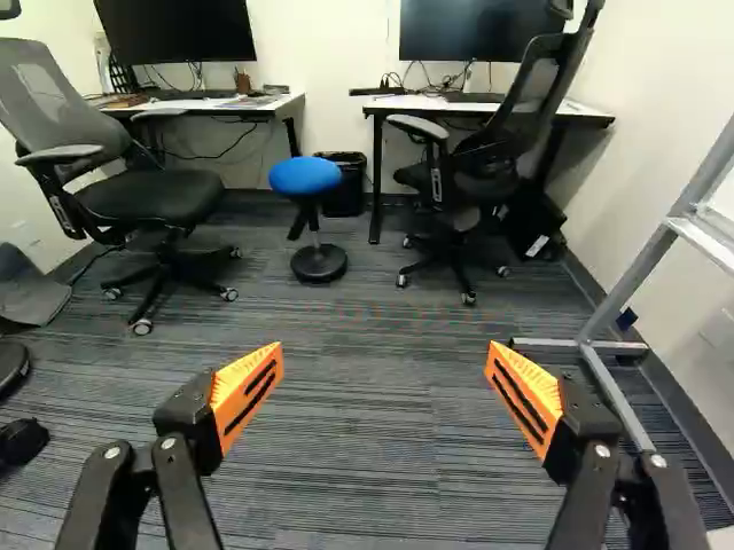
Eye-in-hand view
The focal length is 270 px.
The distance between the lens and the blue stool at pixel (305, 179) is 1.2 m.
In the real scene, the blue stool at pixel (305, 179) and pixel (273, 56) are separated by 1.1 m, point to point.
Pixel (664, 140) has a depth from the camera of 1.1 m.
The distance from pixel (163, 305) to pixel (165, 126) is 1.4 m.
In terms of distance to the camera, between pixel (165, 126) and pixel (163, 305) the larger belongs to pixel (165, 126).
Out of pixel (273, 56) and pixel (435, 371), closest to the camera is pixel (435, 371).
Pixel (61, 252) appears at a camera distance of 1.5 m.
